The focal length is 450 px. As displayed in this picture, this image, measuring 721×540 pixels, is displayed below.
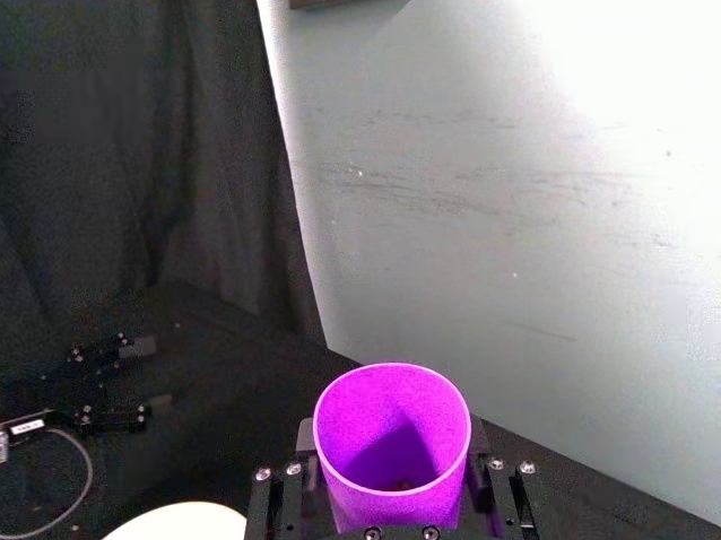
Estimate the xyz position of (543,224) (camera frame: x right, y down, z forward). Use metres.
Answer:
(0.277, -0.070, 0.675)

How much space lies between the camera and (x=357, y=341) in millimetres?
1074

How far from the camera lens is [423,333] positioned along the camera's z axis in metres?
0.920

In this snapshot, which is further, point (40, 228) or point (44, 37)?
point (40, 228)

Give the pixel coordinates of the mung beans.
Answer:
(397, 485)

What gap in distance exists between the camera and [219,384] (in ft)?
1.914

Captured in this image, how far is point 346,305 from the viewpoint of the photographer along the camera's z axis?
105.0 centimetres

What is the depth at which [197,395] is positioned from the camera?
1.857ft

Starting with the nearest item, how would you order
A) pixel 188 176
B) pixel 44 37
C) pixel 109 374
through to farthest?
pixel 109 374 < pixel 44 37 < pixel 188 176

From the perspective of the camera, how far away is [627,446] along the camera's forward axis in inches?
28.13

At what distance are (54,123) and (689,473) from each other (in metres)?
1.137

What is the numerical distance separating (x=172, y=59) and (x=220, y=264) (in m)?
0.410

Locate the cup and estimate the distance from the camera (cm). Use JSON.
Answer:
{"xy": [391, 451], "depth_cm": 16.7}

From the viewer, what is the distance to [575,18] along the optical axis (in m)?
0.555

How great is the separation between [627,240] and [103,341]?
656mm

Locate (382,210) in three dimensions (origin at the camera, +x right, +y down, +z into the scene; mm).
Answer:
(43, -116, 872)

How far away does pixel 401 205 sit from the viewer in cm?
83.7

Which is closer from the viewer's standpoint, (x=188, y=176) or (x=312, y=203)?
(x=188, y=176)

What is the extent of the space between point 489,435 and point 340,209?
593 mm
